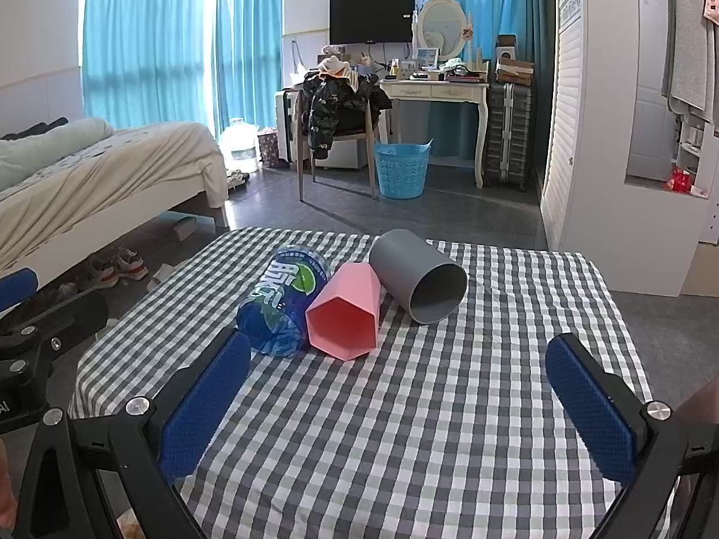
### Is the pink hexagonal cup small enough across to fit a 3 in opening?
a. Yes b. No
a

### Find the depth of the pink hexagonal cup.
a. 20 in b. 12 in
b

